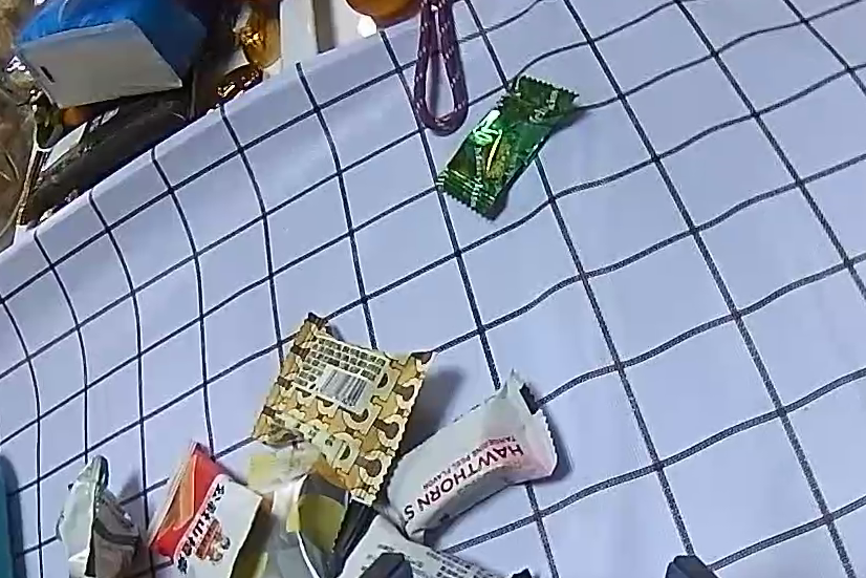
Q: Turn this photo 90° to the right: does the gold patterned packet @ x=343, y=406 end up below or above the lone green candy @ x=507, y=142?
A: above
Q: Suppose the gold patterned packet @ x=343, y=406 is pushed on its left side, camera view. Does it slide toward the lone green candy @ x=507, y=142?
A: yes
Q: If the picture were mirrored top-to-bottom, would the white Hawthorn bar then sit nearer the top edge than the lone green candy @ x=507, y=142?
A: yes
